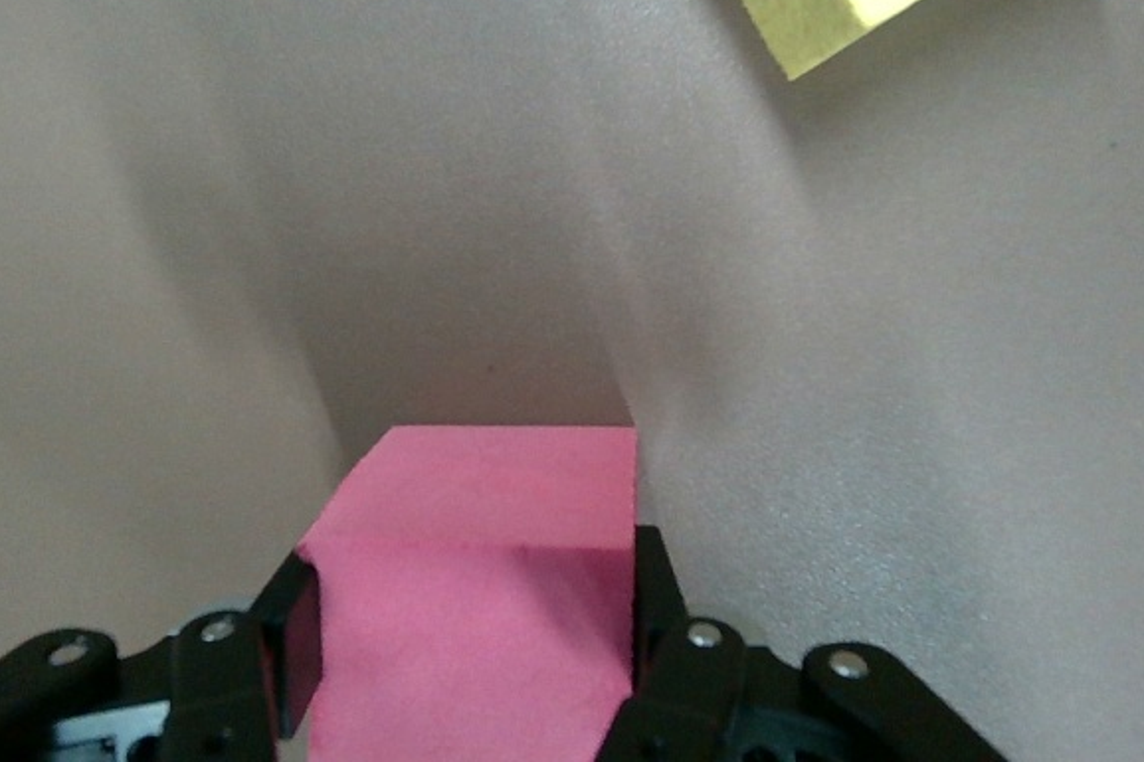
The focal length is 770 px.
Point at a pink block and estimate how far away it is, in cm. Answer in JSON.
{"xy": [472, 549], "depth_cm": 12.4}
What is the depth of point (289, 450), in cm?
19.8
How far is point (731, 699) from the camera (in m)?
0.098
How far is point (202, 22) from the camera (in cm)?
18.3
